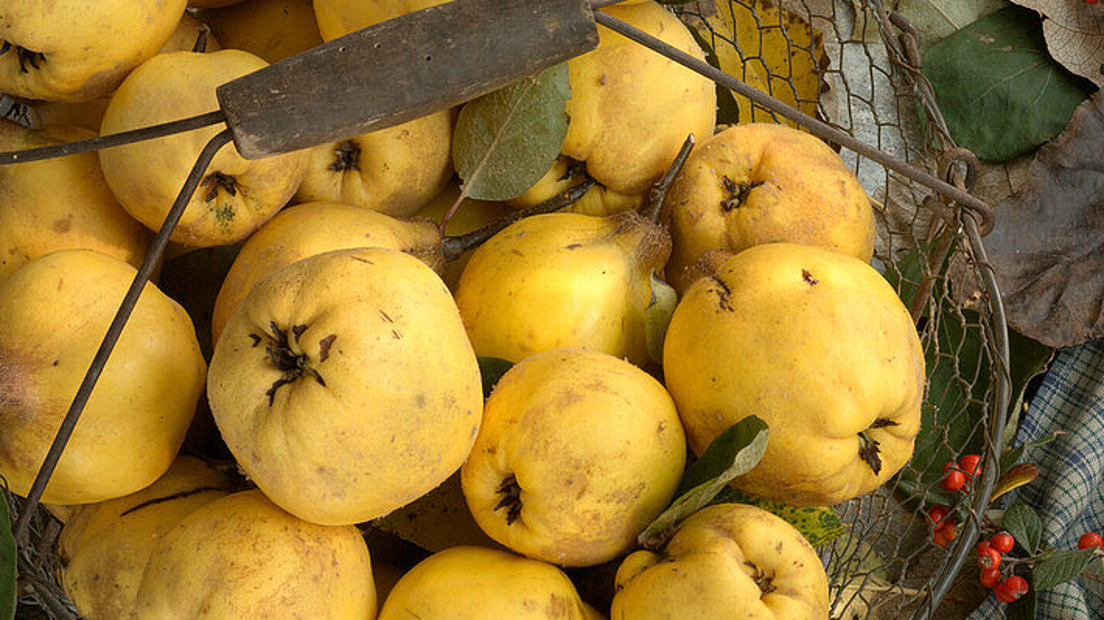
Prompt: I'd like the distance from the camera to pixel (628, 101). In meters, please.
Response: 0.681 m

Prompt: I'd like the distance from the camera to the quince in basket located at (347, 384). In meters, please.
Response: 0.572 m

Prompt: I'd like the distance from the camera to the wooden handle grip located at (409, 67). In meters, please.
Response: 0.565 m

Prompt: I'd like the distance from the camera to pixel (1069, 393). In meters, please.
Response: 0.782 m

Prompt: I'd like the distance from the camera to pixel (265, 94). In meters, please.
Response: 0.560 m

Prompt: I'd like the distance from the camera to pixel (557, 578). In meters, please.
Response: 0.629 m

